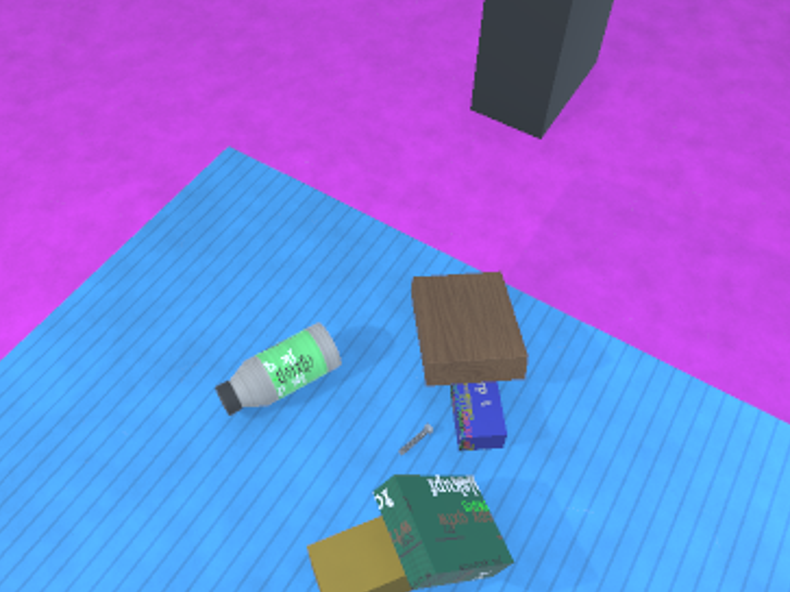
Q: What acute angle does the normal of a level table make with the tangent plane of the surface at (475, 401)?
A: Roughly 90 deg
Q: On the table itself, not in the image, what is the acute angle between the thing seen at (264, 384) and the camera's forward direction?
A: Roughly 56 deg
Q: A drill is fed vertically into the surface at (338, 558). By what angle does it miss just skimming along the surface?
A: Roughly 90 deg
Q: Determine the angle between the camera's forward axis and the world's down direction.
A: Roughly 34 deg
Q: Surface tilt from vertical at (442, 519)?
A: Roughly 46 deg
